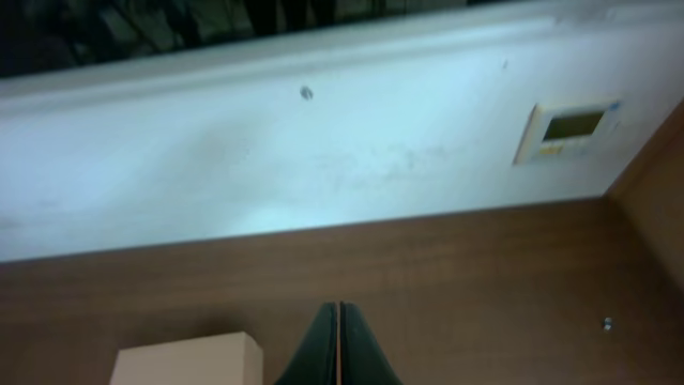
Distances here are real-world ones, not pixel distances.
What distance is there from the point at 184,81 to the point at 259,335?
17.11 inches

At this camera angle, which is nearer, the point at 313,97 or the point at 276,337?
the point at 313,97

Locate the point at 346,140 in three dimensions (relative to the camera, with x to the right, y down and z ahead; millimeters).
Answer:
(7, -85, 571)

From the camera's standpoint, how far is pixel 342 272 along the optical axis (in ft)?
2.22

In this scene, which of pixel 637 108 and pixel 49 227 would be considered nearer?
pixel 637 108

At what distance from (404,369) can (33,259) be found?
0.84 metres

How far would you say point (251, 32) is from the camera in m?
0.49

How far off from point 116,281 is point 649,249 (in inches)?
41.19

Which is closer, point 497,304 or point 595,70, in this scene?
point 595,70

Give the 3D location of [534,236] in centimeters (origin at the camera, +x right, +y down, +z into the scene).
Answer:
(37.9, 8.7, 68.2)

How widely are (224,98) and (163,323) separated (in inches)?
17.36

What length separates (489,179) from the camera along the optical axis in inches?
26.24

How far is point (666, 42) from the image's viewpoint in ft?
1.58

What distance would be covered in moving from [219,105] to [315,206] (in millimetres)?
277

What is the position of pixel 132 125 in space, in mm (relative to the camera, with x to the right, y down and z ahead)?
(-318, -102, 520)

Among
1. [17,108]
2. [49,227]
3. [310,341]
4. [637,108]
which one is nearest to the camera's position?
[310,341]

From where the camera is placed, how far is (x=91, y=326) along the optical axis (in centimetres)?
65.5

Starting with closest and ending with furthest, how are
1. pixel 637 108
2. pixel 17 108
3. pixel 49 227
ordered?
pixel 17 108
pixel 637 108
pixel 49 227

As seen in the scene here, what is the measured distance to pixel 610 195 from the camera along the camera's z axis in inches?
28.49

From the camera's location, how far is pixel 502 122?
564 mm

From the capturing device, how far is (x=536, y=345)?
0.56 metres

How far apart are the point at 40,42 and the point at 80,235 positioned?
420 millimetres

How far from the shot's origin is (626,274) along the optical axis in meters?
0.62
